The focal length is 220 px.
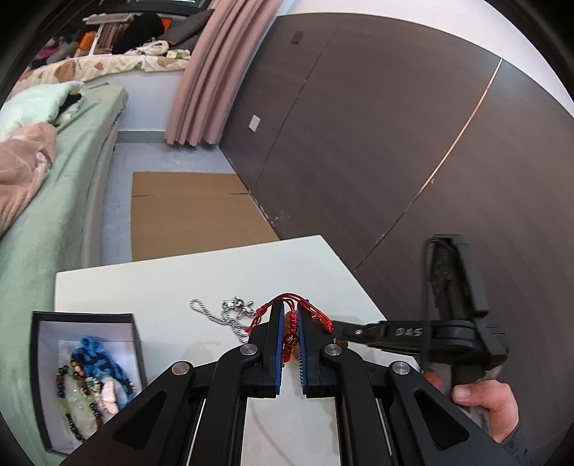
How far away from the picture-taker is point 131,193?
33.77 inches

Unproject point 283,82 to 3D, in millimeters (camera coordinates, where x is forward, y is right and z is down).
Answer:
(934, -26, -896)

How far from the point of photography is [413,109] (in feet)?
1.689

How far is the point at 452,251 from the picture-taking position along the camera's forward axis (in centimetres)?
15.6

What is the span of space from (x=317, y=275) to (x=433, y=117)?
0.607 m

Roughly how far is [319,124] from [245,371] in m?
0.948

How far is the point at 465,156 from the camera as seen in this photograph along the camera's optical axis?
429 mm

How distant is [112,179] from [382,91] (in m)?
1.304

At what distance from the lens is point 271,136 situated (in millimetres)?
1061

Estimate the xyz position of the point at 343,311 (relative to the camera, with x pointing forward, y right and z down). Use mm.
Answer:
(314, 83, 93)

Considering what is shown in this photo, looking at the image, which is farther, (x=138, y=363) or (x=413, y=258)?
(x=413, y=258)

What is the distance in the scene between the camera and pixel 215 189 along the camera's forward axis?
1.150 m

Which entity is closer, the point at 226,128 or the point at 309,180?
the point at 309,180

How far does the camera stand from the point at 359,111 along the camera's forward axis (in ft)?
2.180

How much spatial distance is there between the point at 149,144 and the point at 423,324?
1726 millimetres

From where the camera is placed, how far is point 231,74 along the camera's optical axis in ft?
3.511

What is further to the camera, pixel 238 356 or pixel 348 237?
pixel 348 237

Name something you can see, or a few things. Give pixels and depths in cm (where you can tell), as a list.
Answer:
- silver chain (230,315)
- white table (151,287): 21.3 cm
- jewelry box (86,380)
- red cord bracelet (291,335)
